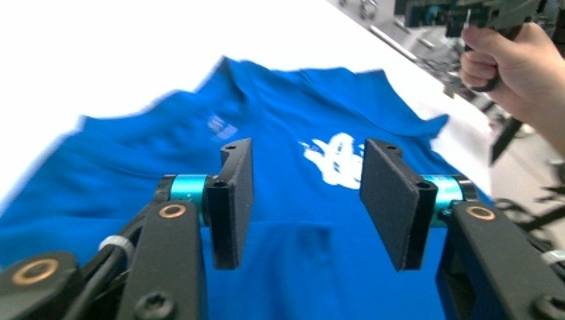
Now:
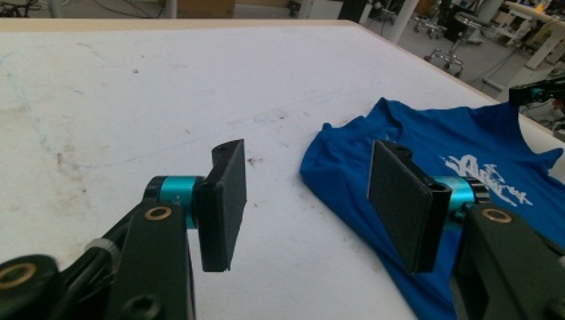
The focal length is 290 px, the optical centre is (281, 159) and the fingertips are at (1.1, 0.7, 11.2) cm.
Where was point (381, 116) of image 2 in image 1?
[223, 84]
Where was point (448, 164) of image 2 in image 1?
[308, 153]
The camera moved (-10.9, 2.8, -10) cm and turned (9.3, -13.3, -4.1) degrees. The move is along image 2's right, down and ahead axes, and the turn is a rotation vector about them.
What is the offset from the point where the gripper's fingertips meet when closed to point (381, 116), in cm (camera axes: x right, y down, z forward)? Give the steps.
Match in image 1: (223, 84)
Lens distortion: small
Without the rotation = (223, 84) rotated by (-9.3, 13.3, 4.1) degrees = (295, 132)
Shift in x = 295 - 381 = -86 px
Pixels from centre = 295 - 281 = 14 px
Depth = (focal length * move right - pixels from centre * move ahead) / shift = (290 * (-10.9) - 14 * (-10)) / (-86) = (-3161 - (-140)) / (-86) = -3021 / (-86) = 35.1 cm
Right of the camera = (x - centre x) * depth / focal length = (381 - 281) * 35.1 / 290 = 12.1 cm
Down from the camera = (y - centre y) * depth / focal length = (116 - 159) * 35.1 / 290 = -5.2 cm
Offset = (right, down, depth) - fingertips = (12.1, -5.2, 35.1) - (1.1, 0.7, 11.2) = (11.0, -5.9, 23.9) cm
Between the fingers? no
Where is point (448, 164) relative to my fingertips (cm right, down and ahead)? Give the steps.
Match in image 1: (308, 153)
Lens distortion: small
Without the rotation = (308, 153) rotated by (-9.3, 13.3, 4.1) degrees = (378, 206)
Shift in x = 378 - 448 = -70 px
Pixels from centre = 378 - 281 = 97 px
Depth = (focal length * move right - pixels from centre * move ahead) / shift = (290 * (-10.9) - 97 * (-10)) / (-70) = (-3161 - (-970)) / (-70) = -2191 / (-70) = 31.3 cm
Right of the camera ~ 18.2 cm
Down from the camera ~ 0.6 cm
Offset = (right, down, depth) - fingertips = (18.2, 0.6, 31.3) - (1.1, 0.7, 11.2) = (17.1, -0.1, 20.1) cm
Between the fingers? no
